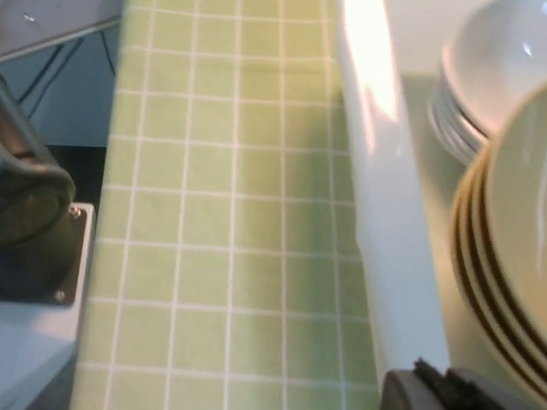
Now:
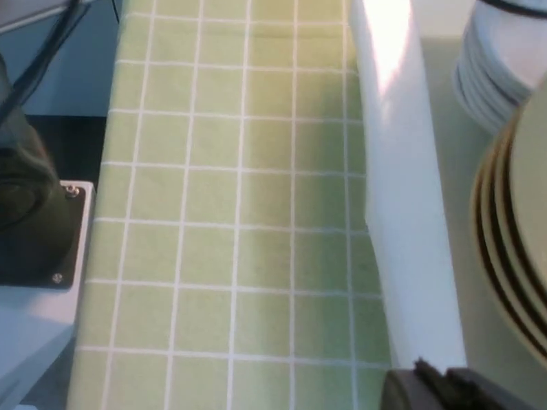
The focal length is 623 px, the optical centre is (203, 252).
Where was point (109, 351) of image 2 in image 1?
[109, 368]
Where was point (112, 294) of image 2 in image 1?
[113, 312]
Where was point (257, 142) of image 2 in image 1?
[249, 170]
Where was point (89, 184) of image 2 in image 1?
[91, 207]
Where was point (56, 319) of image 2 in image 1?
[57, 336]
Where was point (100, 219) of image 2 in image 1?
[101, 239]
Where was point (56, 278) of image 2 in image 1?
[59, 296]
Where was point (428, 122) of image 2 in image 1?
[414, 154]
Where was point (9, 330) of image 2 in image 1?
[9, 348]
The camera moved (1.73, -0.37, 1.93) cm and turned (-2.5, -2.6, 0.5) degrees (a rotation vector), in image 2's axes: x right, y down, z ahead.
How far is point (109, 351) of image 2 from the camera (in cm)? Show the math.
Same point in image 1: (109, 368)
Lens distortion: small
Without the rotation = (109, 368) rotated by (2.5, 2.6, -0.5) degrees = (139, 340)
Shift in x = 139 - 109 = 30 px
Pixels from centre = 139 - 203 = -64 px
Depth = (focal length · move right - pixels from centre · move ahead) / shift = (623 · 1.73 - (-64) · 1.93) / 30 = (1077.79 - (-123.52)) / 30 = 1201.31 / 30 = 40.0 cm
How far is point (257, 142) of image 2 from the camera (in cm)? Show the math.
Same point in image 1: (249, 170)
Lens distortion: small
Without the rotation = (249, 170) rotated by (2.5, 2.6, -0.5) degrees = (277, 141)
Shift in x = 277 - 257 = 20 px
Pixels from centre = 277 - 203 = 74 px
Depth = (focal length · move right - pixels from centre · move ahead) / shift = (623 · 1.73 - 74 · 1.93) / 20 = (1077.79 - 142.82) / 20 = 934.97 / 20 = 46.7 cm
